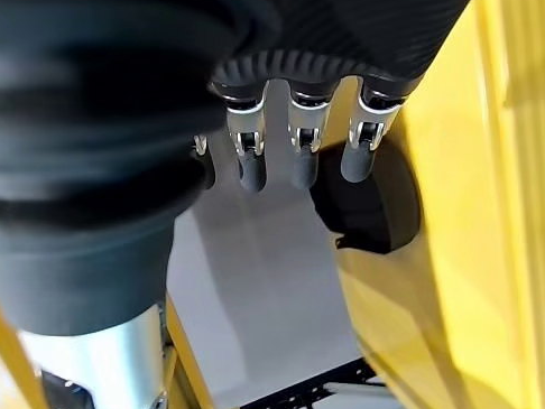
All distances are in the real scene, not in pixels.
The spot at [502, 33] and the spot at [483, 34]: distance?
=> Close to 0.4 inches.
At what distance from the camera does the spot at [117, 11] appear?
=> It's 1.8 inches away.
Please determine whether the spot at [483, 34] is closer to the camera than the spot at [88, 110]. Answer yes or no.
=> no
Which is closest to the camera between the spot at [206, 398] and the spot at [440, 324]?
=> That would be the spot at [440, 324].
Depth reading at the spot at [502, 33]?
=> Around 7.7 inches.
